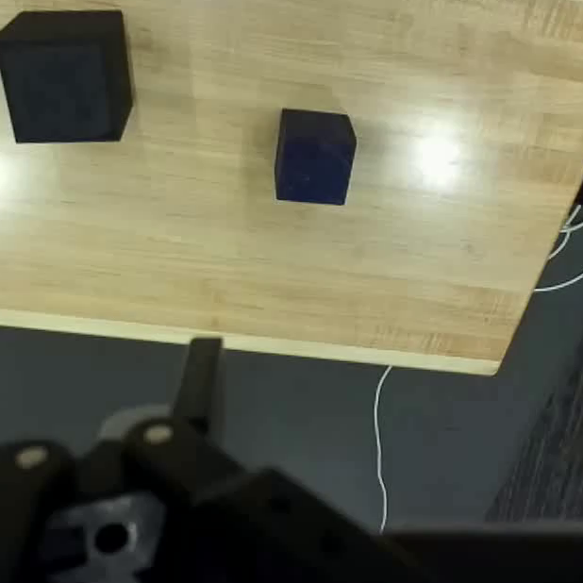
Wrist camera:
Find the real distance, not the image one, between the smaller located at column 316, row 158 and the larger located at column 68, row 80. Use inches. Just the number.

6.4

How wide does the hand have to open to take the smaller (inches)? Just the number.

2.0

